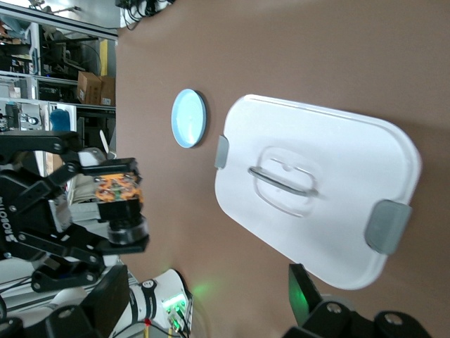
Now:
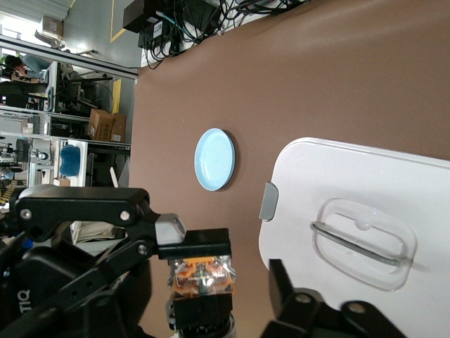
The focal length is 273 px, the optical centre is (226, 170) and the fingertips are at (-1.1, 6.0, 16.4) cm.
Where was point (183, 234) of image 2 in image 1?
[101, 160]
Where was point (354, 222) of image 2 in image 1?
[282, 165]
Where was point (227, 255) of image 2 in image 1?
[128, 172]
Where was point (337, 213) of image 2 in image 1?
[271, 158]
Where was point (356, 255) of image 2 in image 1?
[282, 191]
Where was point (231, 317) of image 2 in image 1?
[143, 217]
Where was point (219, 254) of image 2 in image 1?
[123, 172]
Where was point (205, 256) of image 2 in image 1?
[114, 173]
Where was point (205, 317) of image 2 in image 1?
[120, 214]
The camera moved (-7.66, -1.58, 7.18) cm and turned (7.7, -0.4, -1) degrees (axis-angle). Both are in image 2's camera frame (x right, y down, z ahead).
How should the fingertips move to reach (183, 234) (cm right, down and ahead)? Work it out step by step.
Same point in image 1: (101, 160)
Lens distortion: small
Corrected for the turn = (101, 160) rotated by (-7.7, 0.4, 1) degrees = (103, 195)
Shift in x = 103 - 183 = -80 px
Pixels from centre = 103 - 226 = -123 px
Depth = (focal length * move right - pixels from centre * move ahead) / shift = (273 * (-7.66) - (-123) * 7.18) / (-80) = (-2091.18 - (-883.14)) / (-80) = -1208.04 / (-80) = 15.1 cm
Right of the camera = (x - centre x) * depth / focal length = (183 - 226) * 15.1 / 273 = -2.4 cm
Down from the camera = (y - centre y) * depth / focal length = (234 - 170) * 15.1 / 273 = 3.5 cm
Offset = (right, down, depth) - fingertips = (-2.4, 3.5, 15.1) - (-1.1, 6.0, 16.4) = (-1.3, -2.5, -1.3) cm
Between the fingers? no
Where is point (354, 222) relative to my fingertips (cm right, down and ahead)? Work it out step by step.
Same point in image 1: (282, 165)
Lens distortion: small
Corrected for the turn = (282, 165) rotated by (-7.7, 0.4, 1) degrees = (284, 203)
Shift in x = 284 - 354 = -70 px
Pixels from centre = 284 - 226 = 58 px
Depth = (focal length * move right - pixels from centre * move ahead) / shift = (273 * (-7.66) - 58 * 7.18) / (-70) = (-2091.18 - 416.44) / (-70) = -2507.62 / (-70) = 35.8 cm
Right of the camera = (x - centre x) * depth / focal length = (354 - 226) * 35.8 / 273 = 16.8 cm
Down from the camera = (y - centre y) * depth / focal length = (222 - 170) * 35.8 / 273 = 6.8 cm
Offset = (right, down, depth) - fingertips = (16.8, 6.8, 35.8) - (-1.1, 6.0, 16.4) = (17.9, 0.8, 19.4) cm
Between the fingers? no
